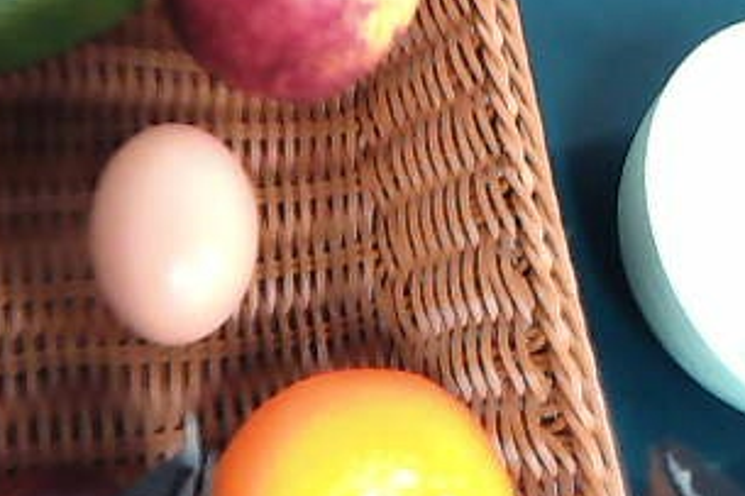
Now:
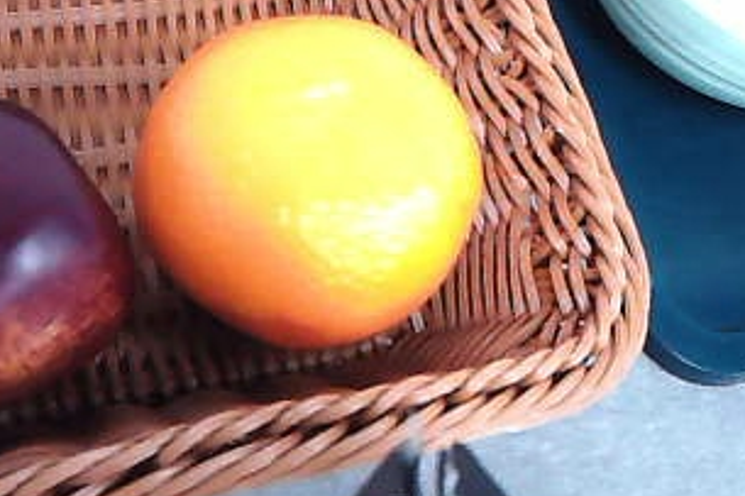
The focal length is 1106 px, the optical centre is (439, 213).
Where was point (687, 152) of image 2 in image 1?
[685, 427]
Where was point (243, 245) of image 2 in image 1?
out of view
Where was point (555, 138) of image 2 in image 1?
out of view
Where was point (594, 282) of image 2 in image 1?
out of view
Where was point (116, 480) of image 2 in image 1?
out of view
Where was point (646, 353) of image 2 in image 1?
out of view
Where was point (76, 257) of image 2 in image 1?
out of view
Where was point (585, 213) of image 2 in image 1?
out of view
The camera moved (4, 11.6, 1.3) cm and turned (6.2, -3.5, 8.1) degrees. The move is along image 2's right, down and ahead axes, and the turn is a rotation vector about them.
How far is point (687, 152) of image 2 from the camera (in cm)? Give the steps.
Same point in image 1: (685, 427)
Lens distortion: small
Without the rotation = (685, 427) rotated by (-6.2, 3.5, -8.1) degrees = (802, 515)
Shift in y = 515 - 152 = 363 px
Pixels from centre = 515 - 213 = 302 px
Depth = (focal length * move down - pixels from centre * move ahead) / shift = (1106 * 11.6 - 302 * 1.3) / 363 = (12829.6 - 392.6) / 363 = 12437 / 363 = 34.3 cm
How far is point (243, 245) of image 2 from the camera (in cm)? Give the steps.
Same point in image 1: out of view, so can't triangulate
Depth: about 22.6 cm
